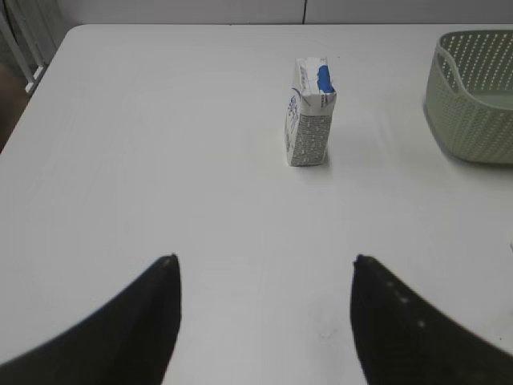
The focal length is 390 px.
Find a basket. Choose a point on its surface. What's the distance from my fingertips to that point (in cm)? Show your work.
Where the fingertips would meet: pixel (266, 287), depth ≈ 12.0 cm
Basket: pixel (467, 124), depth ≈ 42.8 cm
Ahead = object depth - fingertip depth = 42.8 - 12.0 = 30.8 cm
Right of the fingertips ≈ 22.3 cm
Down from the fingertips ≈ -9.4 cm
Straight-line distance = √(ahead² + right² + down²) = √(30.8² + 22.3² + (-9.4)²) = 39.2 cm
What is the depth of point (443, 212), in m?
0.426
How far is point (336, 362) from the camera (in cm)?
32.4
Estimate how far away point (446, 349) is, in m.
0.072
